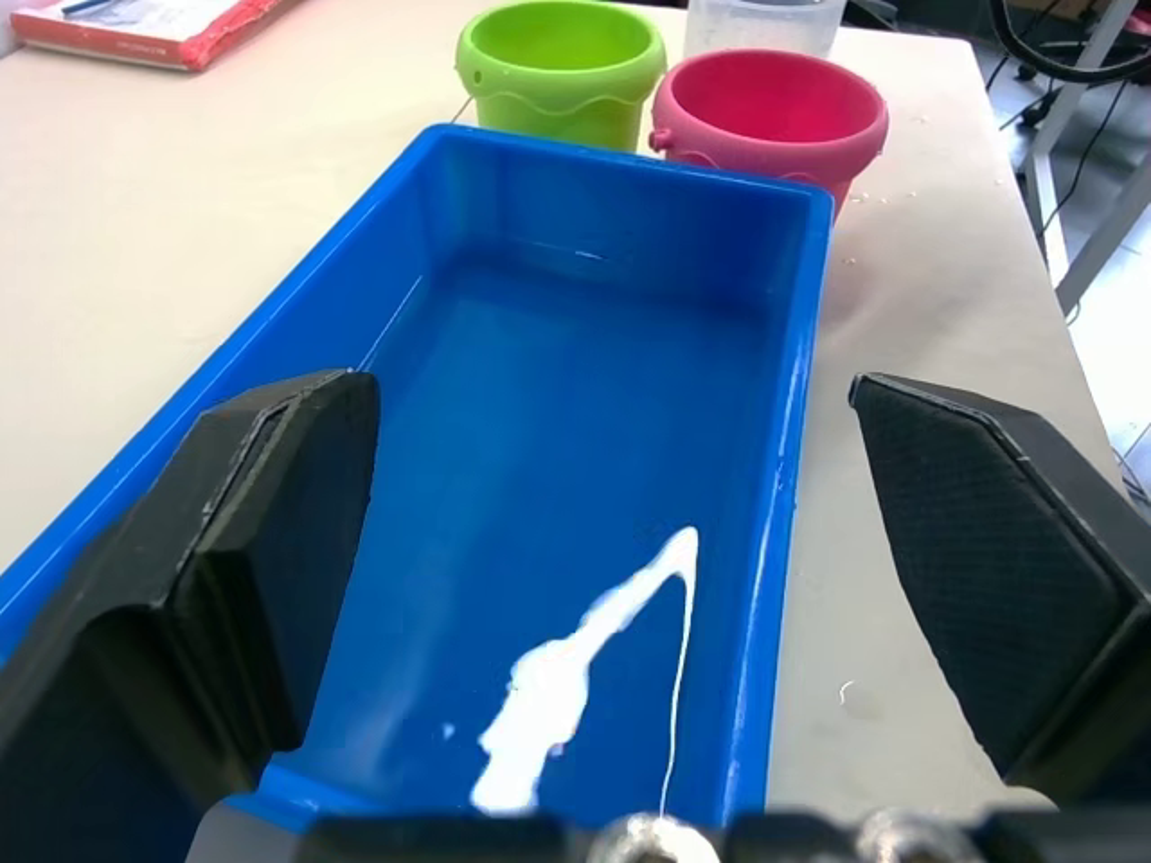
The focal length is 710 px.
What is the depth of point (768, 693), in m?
0.17
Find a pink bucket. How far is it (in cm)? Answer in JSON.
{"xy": [785, 115], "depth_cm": 39.0}
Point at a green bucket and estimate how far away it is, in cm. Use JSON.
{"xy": [529, 53], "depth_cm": 42.1}
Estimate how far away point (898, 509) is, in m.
0.09
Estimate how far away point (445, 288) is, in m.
0.37
